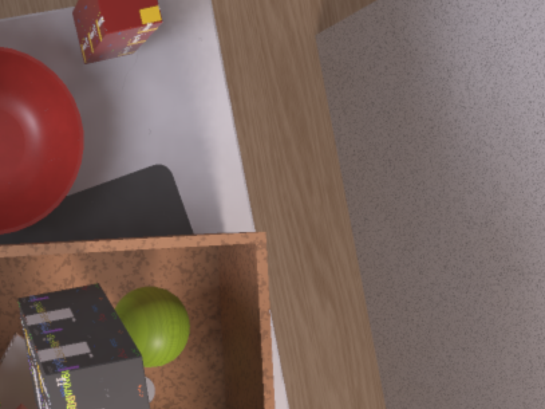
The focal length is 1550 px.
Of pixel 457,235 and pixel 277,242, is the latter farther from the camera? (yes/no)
Yes.
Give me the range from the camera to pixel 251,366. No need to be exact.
About 1.1 m from the camera.
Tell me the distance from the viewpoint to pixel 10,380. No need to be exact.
1.2 m, roughly.
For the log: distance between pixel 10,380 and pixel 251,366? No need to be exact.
0.2 m or so.
